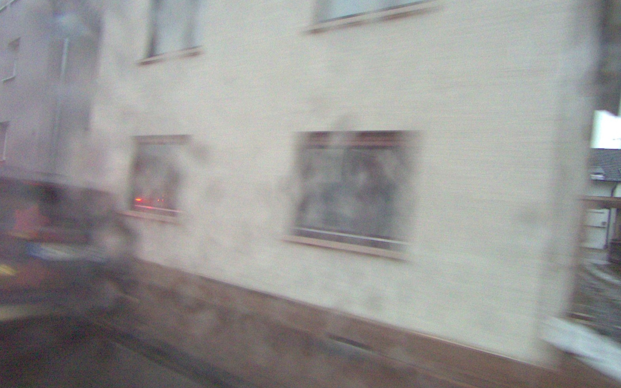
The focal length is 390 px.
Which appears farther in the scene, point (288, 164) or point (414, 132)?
point (288, 164)

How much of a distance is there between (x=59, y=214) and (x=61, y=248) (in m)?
0.27

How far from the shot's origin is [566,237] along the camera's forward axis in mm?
3749

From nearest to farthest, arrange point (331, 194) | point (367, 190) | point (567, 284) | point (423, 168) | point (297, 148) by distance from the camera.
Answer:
point (567, 284) < point (423, 168) < point (367, 190) < point (297, 148) < point (331, 194)

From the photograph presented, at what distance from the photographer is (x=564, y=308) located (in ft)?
12.0

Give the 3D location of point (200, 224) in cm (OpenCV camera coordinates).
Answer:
(-171, 46, 603)

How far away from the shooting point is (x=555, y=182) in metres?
3.77

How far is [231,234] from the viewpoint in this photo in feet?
18.8

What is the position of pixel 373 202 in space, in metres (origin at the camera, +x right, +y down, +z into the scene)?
(0.80, 0.10, 4.97)

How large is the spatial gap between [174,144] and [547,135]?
5.40 meters

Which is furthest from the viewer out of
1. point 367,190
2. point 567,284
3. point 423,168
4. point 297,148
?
point 297,148

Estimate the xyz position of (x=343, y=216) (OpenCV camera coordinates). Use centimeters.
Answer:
(45, 30, 542)

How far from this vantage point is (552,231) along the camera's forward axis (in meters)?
3.73

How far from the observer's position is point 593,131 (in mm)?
3597

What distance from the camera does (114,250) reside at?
3.41m

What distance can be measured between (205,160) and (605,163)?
153 feet

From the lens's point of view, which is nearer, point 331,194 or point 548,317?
point 548,317

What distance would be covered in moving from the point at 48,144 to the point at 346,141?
414 inches

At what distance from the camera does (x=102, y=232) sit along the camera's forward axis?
3404 mm

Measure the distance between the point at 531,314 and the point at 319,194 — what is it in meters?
3.02

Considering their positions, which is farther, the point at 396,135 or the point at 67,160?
the point at 67,160

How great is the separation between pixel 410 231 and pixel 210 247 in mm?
3044

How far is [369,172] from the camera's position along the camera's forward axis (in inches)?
192
